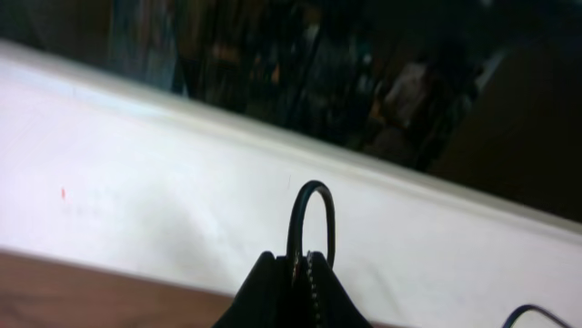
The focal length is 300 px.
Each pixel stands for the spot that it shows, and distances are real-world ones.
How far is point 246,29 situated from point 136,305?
1.192 metres

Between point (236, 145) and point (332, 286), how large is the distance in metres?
0.421

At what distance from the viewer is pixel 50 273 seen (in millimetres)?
543

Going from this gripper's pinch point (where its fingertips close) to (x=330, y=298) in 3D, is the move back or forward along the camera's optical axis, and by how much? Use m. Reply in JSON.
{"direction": "back", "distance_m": 0.031}

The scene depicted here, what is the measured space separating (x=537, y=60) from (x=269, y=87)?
4.018 feet

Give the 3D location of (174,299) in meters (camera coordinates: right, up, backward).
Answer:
(-0.239, -0.270, -0.587)

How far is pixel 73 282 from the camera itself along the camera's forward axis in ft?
1.782

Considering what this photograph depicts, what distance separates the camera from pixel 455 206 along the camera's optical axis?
22.01 inches

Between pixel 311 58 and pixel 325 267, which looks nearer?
pixel 325 267

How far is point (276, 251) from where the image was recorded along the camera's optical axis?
587mm

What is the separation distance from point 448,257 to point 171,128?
1.957 feet

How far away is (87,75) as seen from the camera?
434mm

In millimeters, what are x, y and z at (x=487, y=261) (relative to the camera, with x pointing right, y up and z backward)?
(419, -208, -631)

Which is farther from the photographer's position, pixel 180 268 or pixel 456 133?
pixel 456 133

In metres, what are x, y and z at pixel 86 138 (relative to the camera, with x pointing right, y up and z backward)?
(-0.323, 0.041, -0.457)

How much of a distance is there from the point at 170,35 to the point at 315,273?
1.507 metres

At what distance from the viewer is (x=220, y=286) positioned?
2.065 feet

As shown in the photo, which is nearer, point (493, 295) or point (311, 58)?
point (493, 295)

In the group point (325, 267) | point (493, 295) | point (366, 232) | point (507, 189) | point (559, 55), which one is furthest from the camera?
point (507, 189)

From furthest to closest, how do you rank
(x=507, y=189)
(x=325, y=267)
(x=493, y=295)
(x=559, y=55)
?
(x=507, y=189), (x=559, y=55), (x=493, y=295), (x=325, y=267)

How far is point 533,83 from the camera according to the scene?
134.2cm

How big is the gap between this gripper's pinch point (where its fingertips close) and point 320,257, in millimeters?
14

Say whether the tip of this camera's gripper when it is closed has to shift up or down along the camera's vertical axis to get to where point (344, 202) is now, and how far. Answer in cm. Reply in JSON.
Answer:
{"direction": "down", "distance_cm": 3.6}

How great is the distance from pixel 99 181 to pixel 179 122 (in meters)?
0.184

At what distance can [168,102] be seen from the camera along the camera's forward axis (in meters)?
0.456

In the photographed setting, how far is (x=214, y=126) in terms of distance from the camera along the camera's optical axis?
0.460 m

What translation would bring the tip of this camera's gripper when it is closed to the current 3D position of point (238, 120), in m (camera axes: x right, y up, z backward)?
(-0.090, 0.106, -0.396)
